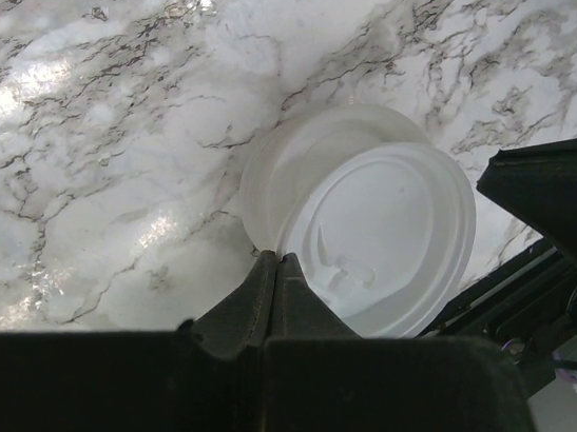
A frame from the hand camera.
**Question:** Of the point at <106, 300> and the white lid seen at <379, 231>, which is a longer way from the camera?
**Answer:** the point at <106, 300>

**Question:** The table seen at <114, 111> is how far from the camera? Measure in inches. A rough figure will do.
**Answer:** 8 in

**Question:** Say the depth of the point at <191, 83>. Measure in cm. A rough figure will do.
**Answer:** 21 cm

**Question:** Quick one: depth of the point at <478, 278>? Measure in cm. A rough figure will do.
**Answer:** 33 cm

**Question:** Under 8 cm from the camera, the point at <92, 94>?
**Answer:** no

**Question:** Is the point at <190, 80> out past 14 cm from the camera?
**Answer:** yes

